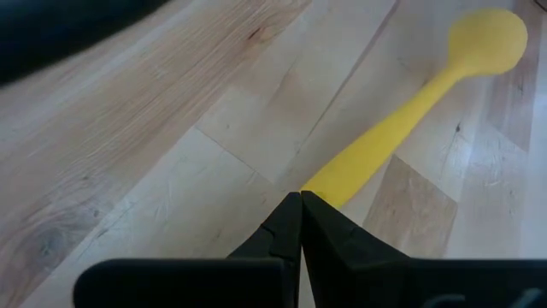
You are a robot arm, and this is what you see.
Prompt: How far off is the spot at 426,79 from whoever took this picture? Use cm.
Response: 18 cm.

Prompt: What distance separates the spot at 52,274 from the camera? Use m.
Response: 0.09 m.

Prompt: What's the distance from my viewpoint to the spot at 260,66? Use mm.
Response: 138 mm.

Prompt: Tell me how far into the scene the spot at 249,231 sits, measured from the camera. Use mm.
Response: 110 mm.

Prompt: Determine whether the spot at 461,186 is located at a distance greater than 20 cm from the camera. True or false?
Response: False.

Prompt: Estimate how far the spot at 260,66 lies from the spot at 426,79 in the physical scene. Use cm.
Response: 11 cm.

